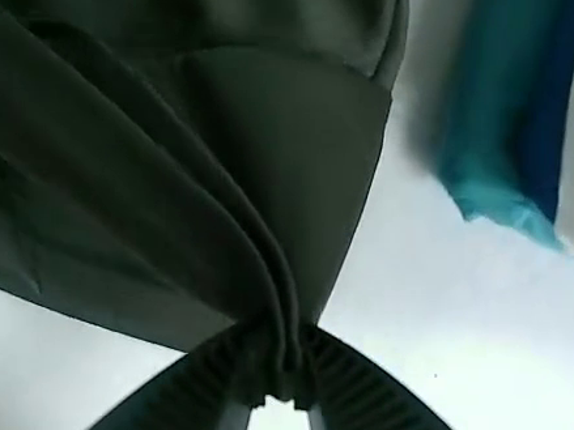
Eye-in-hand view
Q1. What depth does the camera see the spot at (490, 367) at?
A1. The spot at (490, 367) appears at a camera distance of 212 millimeters.

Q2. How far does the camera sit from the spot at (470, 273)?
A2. In this image, the depth of the spot at (470, 273) is roughly 209 millimeters.

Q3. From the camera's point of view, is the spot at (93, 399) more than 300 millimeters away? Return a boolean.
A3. False

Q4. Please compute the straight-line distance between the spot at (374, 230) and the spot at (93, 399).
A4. The segment joining the spot at (374, 230) and the spot at (93, 399) has a length of 111 millimeters.

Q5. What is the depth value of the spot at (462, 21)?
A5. Relative to the camera, the spot at (462, 21) sits at a depth of 205 millimeters.

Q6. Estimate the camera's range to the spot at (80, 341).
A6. The z-distance from the camera to the spot at (80, 341) is 196 millimeters.

